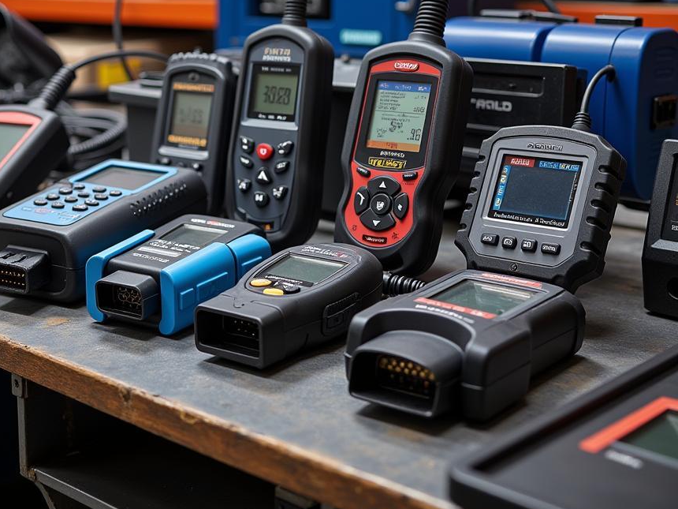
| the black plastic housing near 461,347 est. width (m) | 0.096 |
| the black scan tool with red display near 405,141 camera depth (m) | 1.164 |
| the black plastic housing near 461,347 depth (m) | 0.962 |
